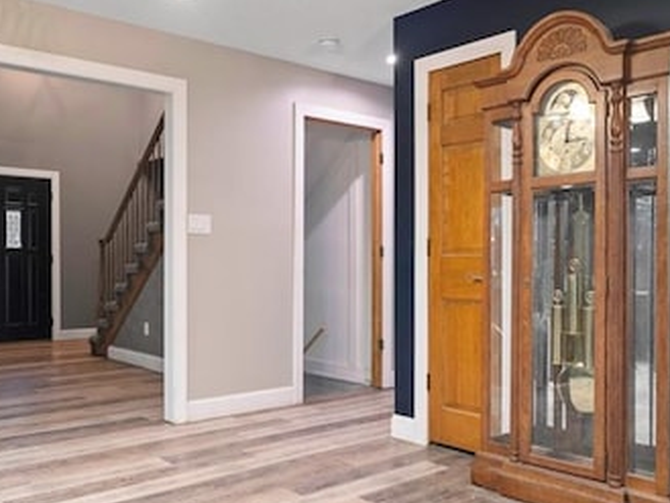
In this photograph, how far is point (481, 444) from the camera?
3.21 meters

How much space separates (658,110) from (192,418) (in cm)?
319

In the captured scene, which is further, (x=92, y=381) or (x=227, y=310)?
(x=92, y=381)

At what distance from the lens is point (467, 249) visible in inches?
147

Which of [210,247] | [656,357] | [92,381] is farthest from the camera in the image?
[92,381]

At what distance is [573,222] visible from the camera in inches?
117

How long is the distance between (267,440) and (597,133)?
2.42 meters

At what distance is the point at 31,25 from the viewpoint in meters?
3.73

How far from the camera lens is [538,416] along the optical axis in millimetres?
3030

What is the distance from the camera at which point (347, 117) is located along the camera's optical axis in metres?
5.33

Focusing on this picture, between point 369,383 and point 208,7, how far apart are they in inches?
130

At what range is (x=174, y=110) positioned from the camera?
14.2 feet

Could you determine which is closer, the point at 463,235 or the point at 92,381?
the point at 463,235

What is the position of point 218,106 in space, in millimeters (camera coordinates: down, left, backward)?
(-972, 781, -4561)

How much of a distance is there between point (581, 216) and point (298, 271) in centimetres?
248

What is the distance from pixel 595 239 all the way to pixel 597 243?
2 centimetres

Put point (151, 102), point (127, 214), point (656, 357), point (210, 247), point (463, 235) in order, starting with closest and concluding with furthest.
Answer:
point (656, 357) → point (463, 235) → point (210, 247) → point (127, 214) → point (151, 102)

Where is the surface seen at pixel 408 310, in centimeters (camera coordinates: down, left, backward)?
(34, -42, -404)

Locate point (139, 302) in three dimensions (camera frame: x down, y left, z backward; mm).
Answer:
(497, 1928, -6714)

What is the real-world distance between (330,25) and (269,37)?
454 millimetres

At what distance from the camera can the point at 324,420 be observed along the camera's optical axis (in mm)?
4483

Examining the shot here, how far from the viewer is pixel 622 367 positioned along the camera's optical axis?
8.99 feet
